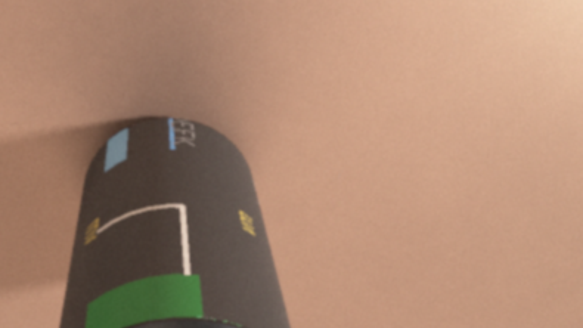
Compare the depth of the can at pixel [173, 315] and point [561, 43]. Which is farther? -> point [561, 43]
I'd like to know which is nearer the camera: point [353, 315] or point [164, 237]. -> point [164, 237]
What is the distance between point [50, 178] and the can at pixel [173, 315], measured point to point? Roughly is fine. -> 13 cm
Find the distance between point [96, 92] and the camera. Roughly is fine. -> 25 cm
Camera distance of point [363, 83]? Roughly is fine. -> 27 cm
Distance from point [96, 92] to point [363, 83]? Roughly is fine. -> 10 cm
